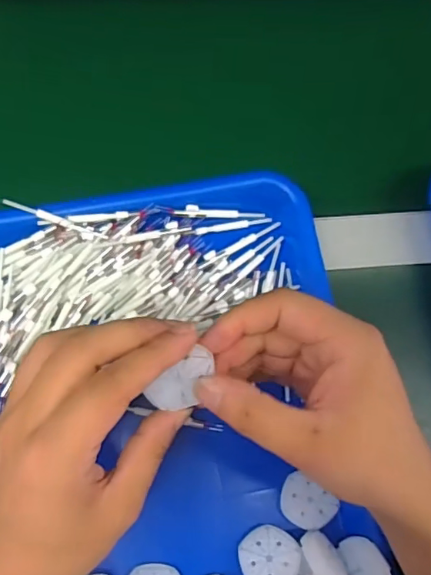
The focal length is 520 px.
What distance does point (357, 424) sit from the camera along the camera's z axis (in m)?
0.246

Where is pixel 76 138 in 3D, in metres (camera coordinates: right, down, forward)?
(-0.228, -0.227, 0.865)

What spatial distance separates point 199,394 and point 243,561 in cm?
14.4

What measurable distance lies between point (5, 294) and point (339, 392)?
0.220 m

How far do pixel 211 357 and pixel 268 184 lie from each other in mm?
150

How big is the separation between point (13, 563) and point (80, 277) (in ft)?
0.587

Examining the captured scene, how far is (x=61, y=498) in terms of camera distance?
0.708 ft

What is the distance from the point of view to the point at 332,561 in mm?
313

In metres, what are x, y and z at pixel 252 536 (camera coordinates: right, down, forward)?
(0.023, 0.166, 0.323)

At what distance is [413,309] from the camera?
425mm

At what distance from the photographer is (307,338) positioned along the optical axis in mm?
262

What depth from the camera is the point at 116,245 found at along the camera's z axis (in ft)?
1.126

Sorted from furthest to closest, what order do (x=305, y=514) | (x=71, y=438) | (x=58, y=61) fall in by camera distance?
(x=58, y=61)
(x=305, y=514)
(x=71, y=438)

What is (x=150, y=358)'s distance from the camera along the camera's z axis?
0.233 meters

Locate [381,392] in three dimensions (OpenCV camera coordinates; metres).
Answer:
(0.078, 0.053, 0.253)

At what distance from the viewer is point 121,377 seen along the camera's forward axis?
0.225 metres

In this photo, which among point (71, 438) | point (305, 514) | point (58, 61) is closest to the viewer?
point (71, 438)

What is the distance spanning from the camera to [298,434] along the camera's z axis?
242 millimetres

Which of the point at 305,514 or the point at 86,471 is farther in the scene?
the point at 305,514

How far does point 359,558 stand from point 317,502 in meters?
0.042

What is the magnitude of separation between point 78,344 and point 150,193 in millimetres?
150

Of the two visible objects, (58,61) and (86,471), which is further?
(58,61)
